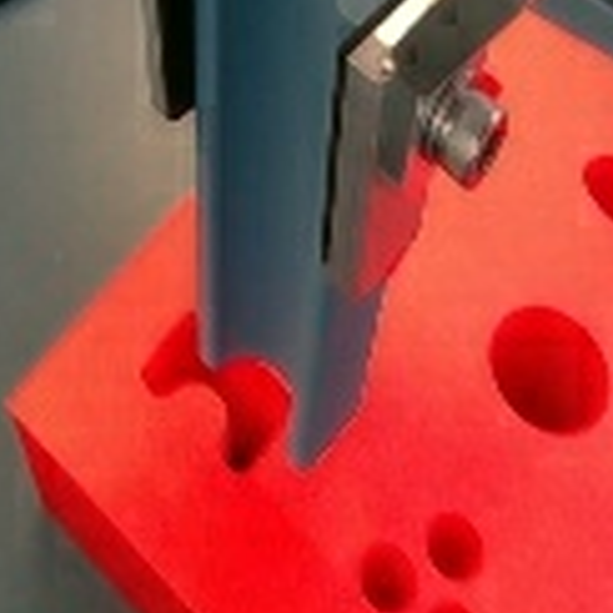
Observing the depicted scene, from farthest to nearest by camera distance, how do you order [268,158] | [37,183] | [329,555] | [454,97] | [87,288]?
[37,183], [87,288], [329,555], [268,158], [454,97]

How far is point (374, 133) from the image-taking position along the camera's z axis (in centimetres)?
11.0

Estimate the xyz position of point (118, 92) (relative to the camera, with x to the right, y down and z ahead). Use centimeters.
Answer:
(-8.9, -7.6, 36.4)

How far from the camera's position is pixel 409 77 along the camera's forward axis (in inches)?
4.17

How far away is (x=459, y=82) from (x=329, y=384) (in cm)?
7.8

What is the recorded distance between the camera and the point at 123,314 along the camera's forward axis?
0.808 feet

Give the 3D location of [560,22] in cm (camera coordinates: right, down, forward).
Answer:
(12.7, -10.7, 40.5)

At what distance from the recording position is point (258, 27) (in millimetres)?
140

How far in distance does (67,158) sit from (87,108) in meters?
0.025

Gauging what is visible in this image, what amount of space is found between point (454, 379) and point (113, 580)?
0.121 m

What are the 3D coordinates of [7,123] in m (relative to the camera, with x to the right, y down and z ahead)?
(-0.138, -0.064, 0.352)

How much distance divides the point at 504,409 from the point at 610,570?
0.044m

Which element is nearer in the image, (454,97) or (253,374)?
(454,97)

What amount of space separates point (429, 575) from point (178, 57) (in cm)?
12.5

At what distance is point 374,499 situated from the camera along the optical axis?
0.222 metres

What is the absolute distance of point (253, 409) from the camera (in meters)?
0.254

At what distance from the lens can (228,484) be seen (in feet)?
0.727

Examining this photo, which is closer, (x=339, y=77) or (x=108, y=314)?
(x=339, y=77)

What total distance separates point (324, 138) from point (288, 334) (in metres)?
0.046

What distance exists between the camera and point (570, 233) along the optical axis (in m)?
0.273

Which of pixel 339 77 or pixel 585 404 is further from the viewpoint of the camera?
pixel 585 404

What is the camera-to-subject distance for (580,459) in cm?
23.3

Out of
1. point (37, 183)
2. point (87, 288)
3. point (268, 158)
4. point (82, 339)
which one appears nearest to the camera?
point (268, 158)
